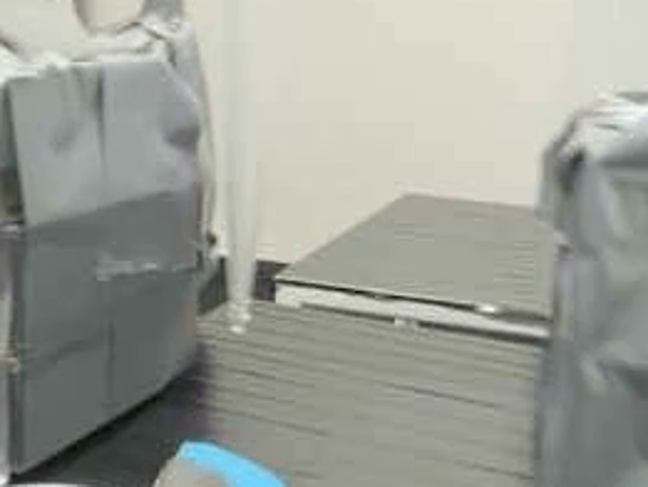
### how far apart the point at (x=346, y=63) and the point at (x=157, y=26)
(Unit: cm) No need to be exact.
Approx. 72 centimeters.

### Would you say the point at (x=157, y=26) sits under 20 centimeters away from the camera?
Nope.

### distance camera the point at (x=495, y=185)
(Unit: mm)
Approx. 1077 millimeters.

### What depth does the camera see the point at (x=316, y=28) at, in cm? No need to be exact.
Approx. 113 centimeters.

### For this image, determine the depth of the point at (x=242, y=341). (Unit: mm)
Approx. 427 millimeters.

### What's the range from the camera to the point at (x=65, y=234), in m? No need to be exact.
Approx. 0.31 meters.

